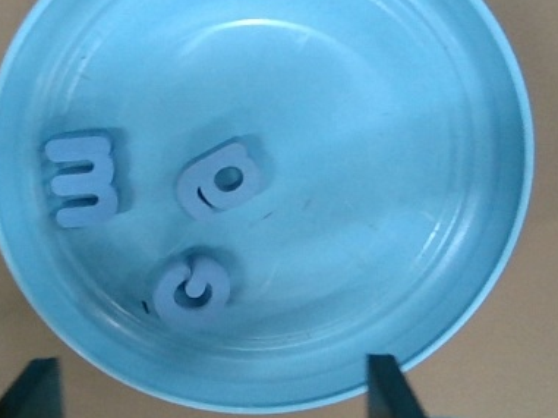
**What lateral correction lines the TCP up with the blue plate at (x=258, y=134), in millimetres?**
14 to the right

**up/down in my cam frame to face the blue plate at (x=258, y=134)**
up

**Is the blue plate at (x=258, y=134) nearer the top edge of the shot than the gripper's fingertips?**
yes

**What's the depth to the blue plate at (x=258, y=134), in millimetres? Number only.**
220

